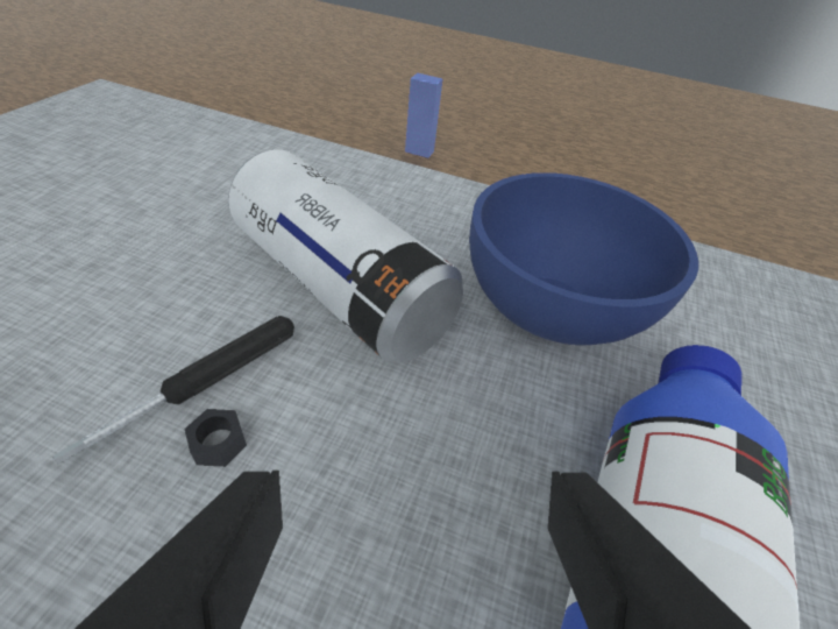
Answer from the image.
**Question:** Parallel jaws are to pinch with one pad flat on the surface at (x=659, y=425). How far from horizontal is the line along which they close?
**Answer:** 47°

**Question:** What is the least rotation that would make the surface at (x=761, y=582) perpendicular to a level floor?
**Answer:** 73°

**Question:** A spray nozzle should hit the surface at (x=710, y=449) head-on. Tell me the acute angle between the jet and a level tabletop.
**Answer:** 78°

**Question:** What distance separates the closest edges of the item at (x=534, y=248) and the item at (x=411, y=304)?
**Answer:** 9 mm

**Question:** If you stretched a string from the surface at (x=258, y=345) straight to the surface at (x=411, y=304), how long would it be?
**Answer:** 75 mm

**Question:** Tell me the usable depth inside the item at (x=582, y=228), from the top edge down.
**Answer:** 51 mm

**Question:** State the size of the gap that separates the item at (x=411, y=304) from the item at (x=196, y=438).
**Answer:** 59 mm

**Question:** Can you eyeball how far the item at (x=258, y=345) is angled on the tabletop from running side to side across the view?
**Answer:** 47°

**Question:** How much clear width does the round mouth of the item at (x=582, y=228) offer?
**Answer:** 99 mm

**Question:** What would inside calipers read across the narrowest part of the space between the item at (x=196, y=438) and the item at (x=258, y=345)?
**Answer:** 13 mm

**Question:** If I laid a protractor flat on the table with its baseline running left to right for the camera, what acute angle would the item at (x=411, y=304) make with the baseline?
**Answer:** 46°

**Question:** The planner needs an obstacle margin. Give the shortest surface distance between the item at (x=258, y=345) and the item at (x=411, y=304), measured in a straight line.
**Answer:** 16 mm

